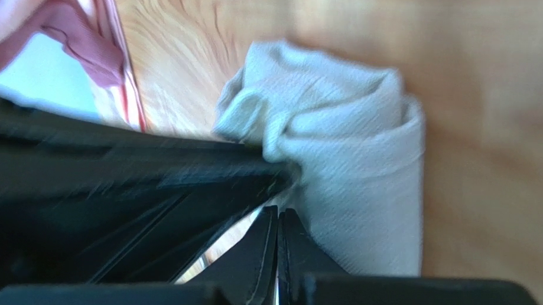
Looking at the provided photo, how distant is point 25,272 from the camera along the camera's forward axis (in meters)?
0.101

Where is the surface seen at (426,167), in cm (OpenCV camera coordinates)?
(4.1, 0.4, 10.0)

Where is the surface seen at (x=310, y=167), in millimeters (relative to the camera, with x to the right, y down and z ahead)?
(10, 4, 102)

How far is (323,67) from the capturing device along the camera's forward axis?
11.3cm

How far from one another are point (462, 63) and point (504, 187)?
2.9 cm

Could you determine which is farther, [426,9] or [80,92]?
[80,92]

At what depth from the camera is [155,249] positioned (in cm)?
11.6

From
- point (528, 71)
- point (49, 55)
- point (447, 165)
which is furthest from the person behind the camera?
point (49, 55)

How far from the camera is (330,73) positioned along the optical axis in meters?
0.109

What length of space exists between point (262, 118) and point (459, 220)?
6.2 centimetres

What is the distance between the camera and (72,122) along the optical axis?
10.7 cm

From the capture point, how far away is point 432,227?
10.3cm

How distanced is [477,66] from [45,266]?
0.397ft

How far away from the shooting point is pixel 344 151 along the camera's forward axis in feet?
0.309

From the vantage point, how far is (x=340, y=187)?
9.8 cm

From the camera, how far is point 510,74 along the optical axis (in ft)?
0.247

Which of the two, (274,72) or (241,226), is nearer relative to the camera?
(274,72)

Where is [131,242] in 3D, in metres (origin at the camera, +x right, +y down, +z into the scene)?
(-0.041, 0.026, 0.111)

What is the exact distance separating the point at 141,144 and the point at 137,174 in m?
0.012

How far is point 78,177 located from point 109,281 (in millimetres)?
37

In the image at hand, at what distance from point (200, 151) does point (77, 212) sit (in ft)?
0.121

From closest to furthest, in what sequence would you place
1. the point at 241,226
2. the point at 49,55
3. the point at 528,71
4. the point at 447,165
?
the point at 528,71 → the point at 447,165 → the point at 241,226 → the point at 49,55

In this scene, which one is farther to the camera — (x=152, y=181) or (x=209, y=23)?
(x=209, y=23)
